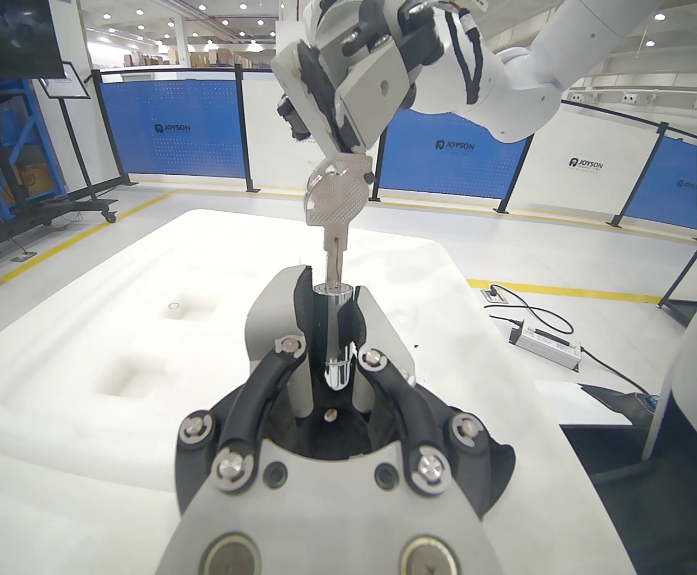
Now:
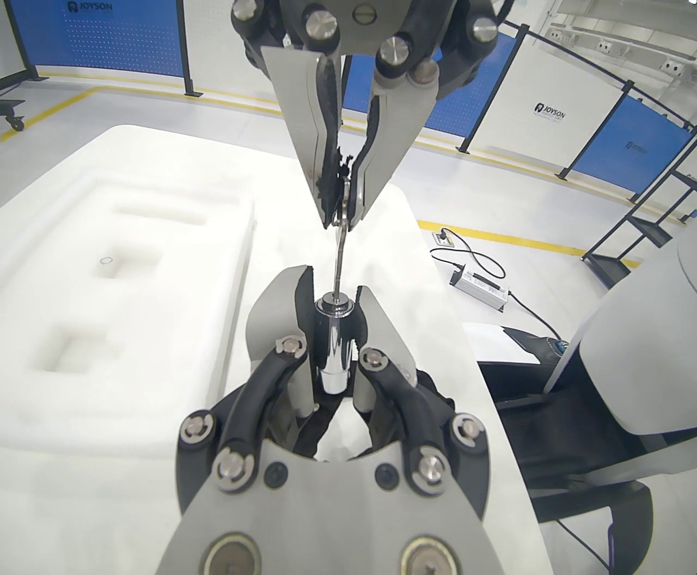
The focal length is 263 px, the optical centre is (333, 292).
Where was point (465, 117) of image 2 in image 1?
[498, 181]
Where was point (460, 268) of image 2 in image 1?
[519, 324]
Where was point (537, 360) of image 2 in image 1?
[628, 421]
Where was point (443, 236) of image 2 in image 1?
[494, 293]
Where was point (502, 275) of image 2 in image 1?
[570, 330]
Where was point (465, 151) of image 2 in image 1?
[503, 211]
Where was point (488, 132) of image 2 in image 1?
[524, 191]
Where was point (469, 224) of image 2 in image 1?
[522, 279]
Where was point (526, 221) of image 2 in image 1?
[586, 271]
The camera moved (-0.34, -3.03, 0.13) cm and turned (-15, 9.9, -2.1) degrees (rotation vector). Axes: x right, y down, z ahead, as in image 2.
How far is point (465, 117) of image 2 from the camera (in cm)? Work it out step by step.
Match in image 1: (498, 181)
Lens distortion: too large to triangulate
Estimated depth ≈ 266.5 cm
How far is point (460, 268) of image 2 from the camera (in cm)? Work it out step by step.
Match in image 1: (519, 324)
Lens distortion: small
With the camera's turn undone = (519, 324) rotated by (15, -9.9, 2.1) degrees = (458, 260)
Disparity in y = 260 - 268 = -8 px, too small to triangulate
Estimated depth ≈ 135.2 cm
